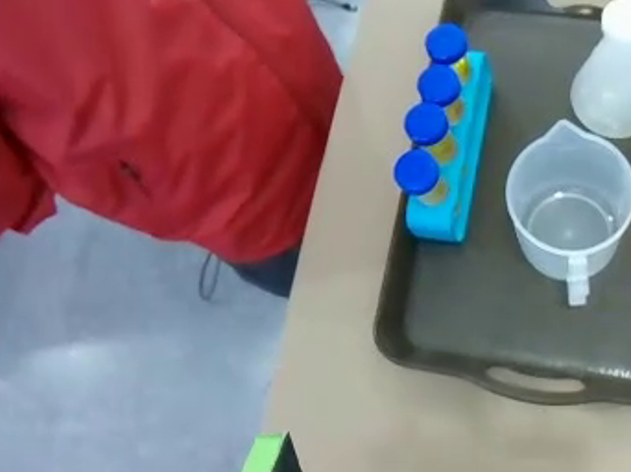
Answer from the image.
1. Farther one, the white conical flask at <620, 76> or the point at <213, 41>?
point at <213, 41>
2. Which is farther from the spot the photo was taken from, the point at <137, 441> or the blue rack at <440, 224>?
point at <137, 441>
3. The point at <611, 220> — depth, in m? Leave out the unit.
0.54
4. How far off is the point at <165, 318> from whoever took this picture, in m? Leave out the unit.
1.76
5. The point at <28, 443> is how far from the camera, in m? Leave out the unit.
1.82
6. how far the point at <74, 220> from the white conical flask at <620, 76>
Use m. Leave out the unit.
1.77
